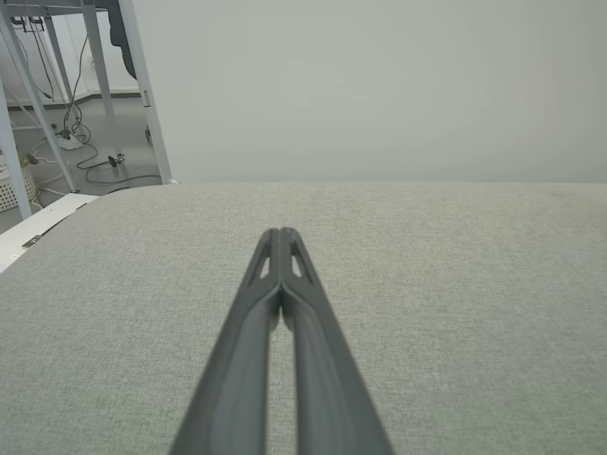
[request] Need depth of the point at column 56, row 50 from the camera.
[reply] 173.6 centimeters.
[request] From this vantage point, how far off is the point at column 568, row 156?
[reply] 66.9 centimeters.
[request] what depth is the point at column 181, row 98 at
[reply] 61.3 centimeters.
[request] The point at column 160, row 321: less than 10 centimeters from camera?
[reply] No.
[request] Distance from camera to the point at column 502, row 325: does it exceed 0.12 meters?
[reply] Yes.
